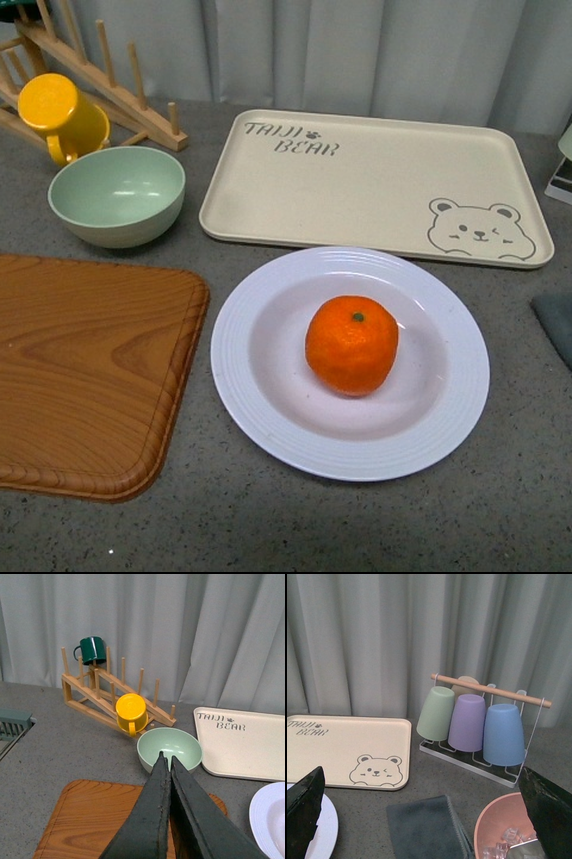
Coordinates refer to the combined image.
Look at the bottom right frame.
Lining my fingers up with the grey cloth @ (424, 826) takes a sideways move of 3.7 cm right.
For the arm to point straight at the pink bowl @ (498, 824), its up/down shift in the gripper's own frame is 24.0 cm down.
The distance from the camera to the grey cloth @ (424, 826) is 40.0 cm.
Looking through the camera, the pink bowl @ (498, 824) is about 34.9 cm away.
